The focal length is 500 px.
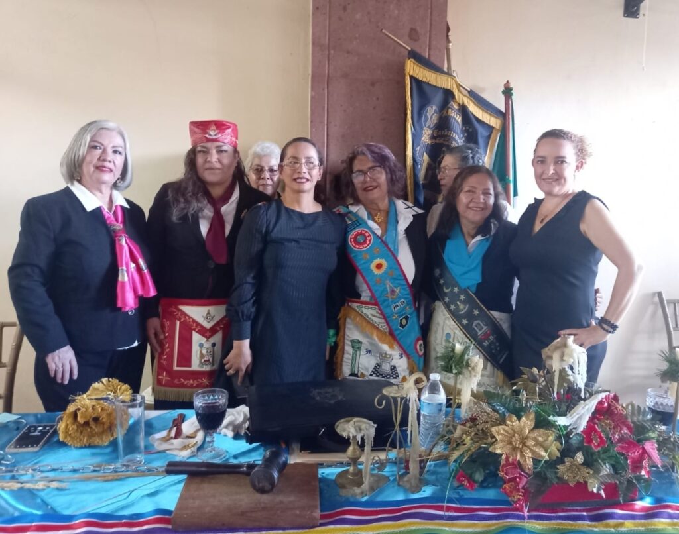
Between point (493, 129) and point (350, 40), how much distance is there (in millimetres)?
752

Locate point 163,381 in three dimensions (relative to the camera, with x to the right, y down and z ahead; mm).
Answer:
(-574, 375, 1629)

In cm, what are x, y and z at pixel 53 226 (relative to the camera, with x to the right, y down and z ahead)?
(-80, -11, 139)

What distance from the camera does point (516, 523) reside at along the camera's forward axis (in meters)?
0.79

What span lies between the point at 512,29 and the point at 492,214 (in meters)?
1.29

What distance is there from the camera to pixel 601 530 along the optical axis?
782mm

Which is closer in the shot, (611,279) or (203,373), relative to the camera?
(203,373)

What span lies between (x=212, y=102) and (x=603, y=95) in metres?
1.93

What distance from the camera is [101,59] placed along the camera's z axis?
7.32ft

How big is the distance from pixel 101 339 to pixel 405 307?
94 cm

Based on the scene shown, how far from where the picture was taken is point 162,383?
1632 mm

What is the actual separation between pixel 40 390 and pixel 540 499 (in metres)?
1.38

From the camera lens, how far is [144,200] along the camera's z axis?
2344mm

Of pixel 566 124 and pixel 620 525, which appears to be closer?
pixel 620 525

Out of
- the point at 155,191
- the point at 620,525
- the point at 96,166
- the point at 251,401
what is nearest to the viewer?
the point at 620,525

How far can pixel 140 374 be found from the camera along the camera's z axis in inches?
65.0

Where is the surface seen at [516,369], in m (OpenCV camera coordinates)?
(0.57, 0.33, 1.61)

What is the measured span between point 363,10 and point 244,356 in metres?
1.38

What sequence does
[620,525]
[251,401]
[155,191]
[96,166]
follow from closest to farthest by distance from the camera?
[620,525], [251,401], [96,166], [155,191]

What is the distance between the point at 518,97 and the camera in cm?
247

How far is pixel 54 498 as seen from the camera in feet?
2.69

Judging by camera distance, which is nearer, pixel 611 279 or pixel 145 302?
pixel 145 302

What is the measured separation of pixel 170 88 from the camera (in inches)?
89.4
